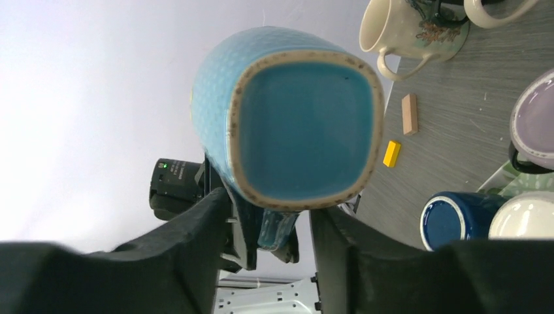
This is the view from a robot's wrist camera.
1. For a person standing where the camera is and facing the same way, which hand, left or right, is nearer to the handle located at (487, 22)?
right
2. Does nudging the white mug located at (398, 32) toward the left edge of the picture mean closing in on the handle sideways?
no
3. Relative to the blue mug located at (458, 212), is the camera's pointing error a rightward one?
no
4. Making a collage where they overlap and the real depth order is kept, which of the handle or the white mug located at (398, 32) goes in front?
the handle
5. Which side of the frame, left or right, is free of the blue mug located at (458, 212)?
left
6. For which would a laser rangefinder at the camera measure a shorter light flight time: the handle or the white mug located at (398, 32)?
the handle
